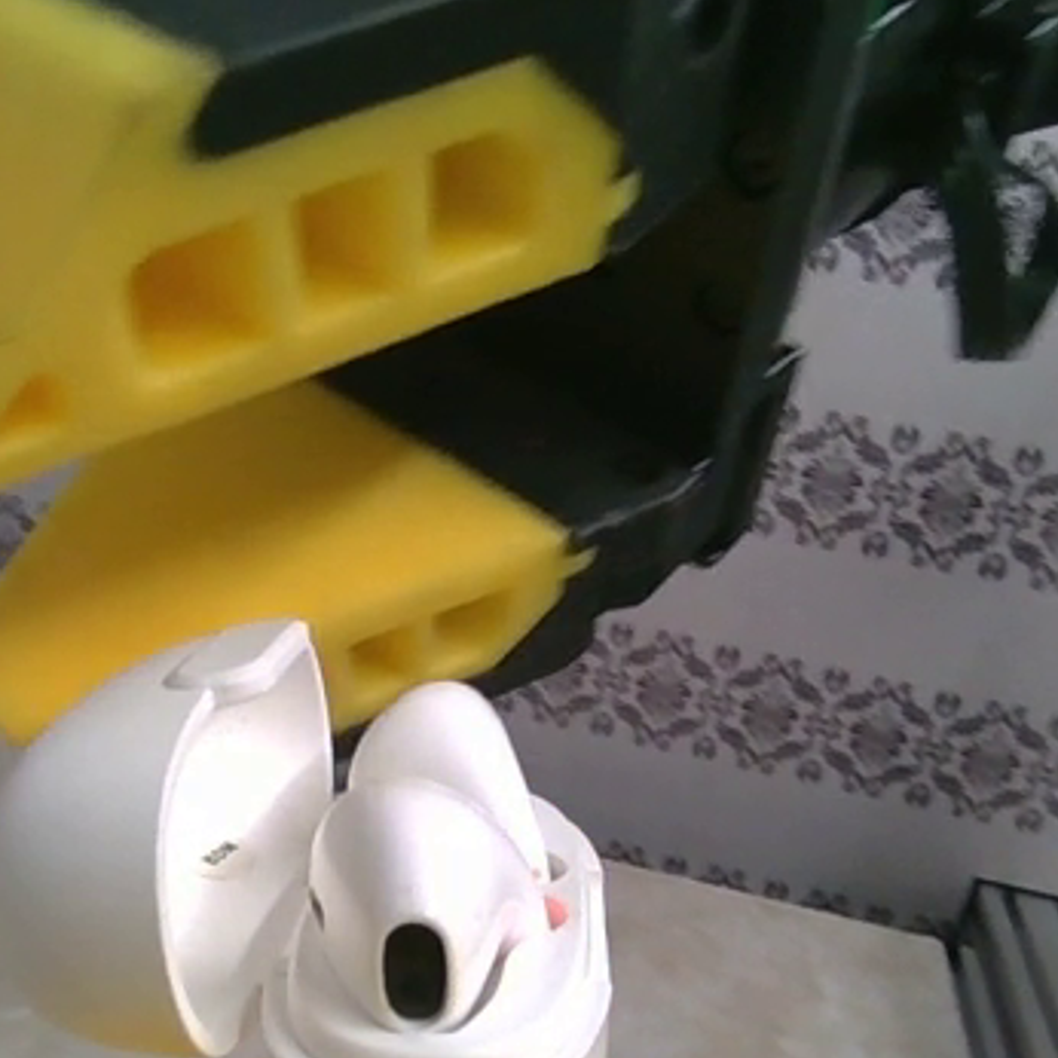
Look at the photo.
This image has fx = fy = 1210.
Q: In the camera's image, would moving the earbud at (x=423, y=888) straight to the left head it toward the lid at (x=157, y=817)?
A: yes
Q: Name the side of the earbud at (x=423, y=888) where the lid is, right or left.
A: left
